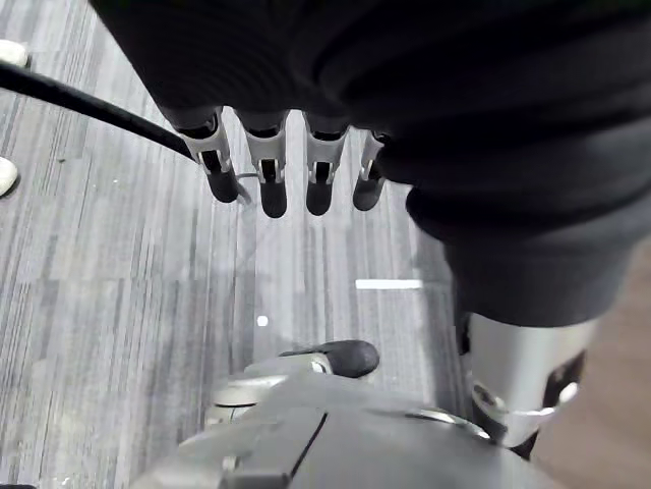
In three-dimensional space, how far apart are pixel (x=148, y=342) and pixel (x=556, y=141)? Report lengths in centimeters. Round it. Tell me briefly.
Measured in 3D, the distance from pixel (x=148, y=342) to pixel (x=556, y=141) is 69 cm.
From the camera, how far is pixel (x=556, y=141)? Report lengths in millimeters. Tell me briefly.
Pixel (x=556, y=141) lies at roughly 43 mm from the camera.
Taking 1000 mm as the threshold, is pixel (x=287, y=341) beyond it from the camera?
no
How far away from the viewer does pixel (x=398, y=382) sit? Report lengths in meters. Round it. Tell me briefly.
From the lens, pixel (x=398, y=382) is about 0.56 m away.
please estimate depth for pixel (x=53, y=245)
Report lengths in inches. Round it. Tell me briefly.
In this image, the depth of pixel (x=53, y=245) is roughly 25 in.
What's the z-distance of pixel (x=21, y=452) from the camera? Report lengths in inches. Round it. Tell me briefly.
Pixel (x=21, y=452) is at a depth of 21 in.
